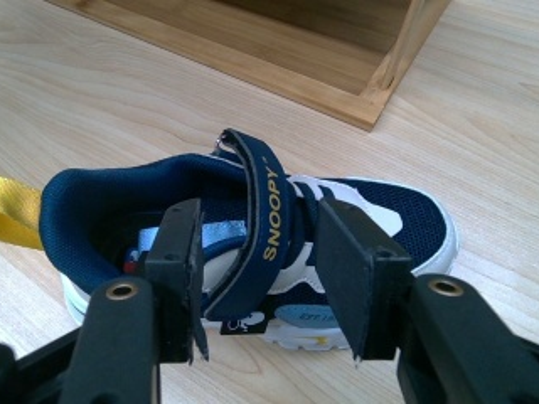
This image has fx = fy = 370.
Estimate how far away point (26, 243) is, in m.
0.150
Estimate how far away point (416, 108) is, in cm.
28.4
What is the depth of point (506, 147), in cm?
26.0
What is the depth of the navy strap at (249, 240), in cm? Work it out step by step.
True size ≈ 7.7 cm
Edges: (243, 314), (258, 140)
Size in the image = sqrt((258 - 243)^2 + (314 - 140)^2) = 175 px
Distance from the camera = focal length * true size / size in the image = 370 * 7.7 / 175 = 16.3 cm
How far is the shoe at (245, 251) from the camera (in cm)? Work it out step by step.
True size ≈ 8.7 cm
Edges: (235, 333), (259, 142)
Size in the image = sqrt((259 - 235)^2 + (333 - 142)^2) = 193 px
Distance from the camera = focal length * true size / size in the image = 370 * 8.7 / 193 = 16.7 cm
